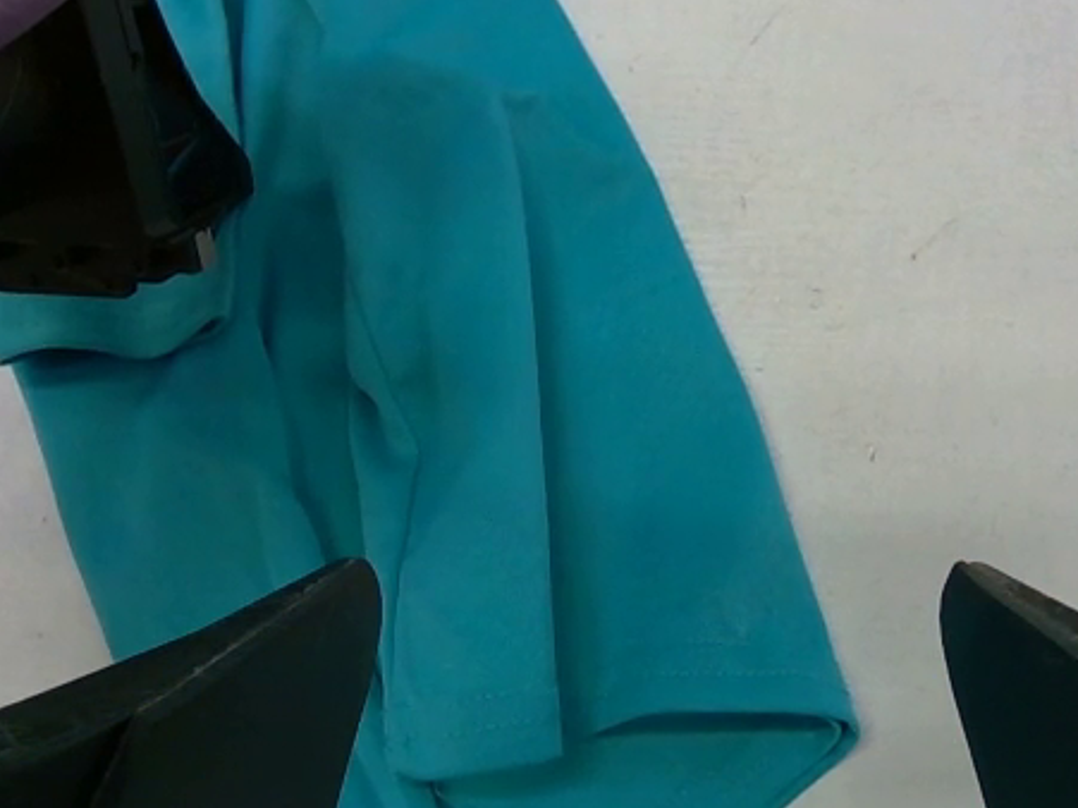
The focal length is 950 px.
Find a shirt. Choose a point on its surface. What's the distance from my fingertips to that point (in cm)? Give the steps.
Where the fingertips would meet: pixel (641, 569), depth ≈ 14.9 cm
Shirt: pixel (522, 407), depth ≈ 27.0 cm
Ahead = object depth - fingertip depth = 27.0 - 14.9 = 12.1 cm
Right of the fingertips ≈ -3.6 cm
Down from the fingertips ≈ -3.1 cm
Distance = sqrt(ahead^2 + right^2 + down^2) = sqrt(12.1^2 + (-3.6)^2 + (-3.1)^2) = 13.0 cm
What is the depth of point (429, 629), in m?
0.252
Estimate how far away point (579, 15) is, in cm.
33.7
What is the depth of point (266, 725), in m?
0.110
